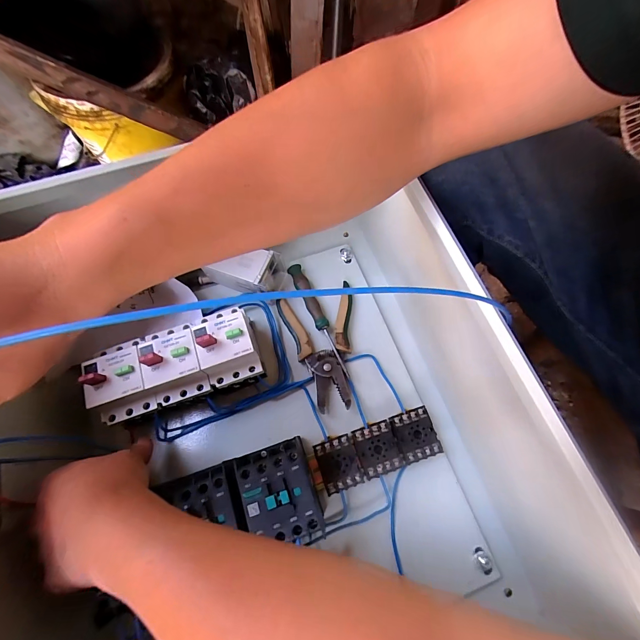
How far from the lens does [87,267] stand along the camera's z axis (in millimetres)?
146

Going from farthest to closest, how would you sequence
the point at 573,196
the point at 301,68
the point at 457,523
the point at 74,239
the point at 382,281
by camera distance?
1. the point at 301,68
2. the point at 382,281
3. the point at 457,523
4. the point at 573,196
5. the point at 74,239

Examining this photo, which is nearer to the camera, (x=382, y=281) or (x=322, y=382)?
(x=322, y=382)

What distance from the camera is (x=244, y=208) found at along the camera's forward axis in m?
0.18

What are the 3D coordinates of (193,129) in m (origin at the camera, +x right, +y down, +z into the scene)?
(-0.258, -0.390, 0.677)

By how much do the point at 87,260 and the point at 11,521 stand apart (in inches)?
9.40

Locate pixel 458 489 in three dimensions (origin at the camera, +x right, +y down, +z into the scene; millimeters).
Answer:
(150, 184, 360)

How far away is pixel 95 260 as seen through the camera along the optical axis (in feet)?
0.48

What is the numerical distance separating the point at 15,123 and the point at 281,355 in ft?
3.32

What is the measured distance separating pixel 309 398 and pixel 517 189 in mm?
286

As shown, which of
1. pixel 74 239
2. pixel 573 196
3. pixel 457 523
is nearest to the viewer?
pixel 74 239

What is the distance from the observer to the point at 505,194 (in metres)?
0.27

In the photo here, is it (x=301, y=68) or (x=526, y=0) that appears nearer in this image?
(x=526, y=0)

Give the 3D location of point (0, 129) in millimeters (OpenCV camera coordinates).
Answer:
(-810, -483, 841)

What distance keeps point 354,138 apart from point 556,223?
202 mm

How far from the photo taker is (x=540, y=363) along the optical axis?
68.7 cm

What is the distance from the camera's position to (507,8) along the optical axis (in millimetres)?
169

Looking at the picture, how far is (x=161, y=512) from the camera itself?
0.666 feet

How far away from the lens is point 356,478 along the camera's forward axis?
347mm

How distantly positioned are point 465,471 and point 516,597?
0.410 feet

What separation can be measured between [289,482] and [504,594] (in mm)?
264

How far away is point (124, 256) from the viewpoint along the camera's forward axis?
152mm
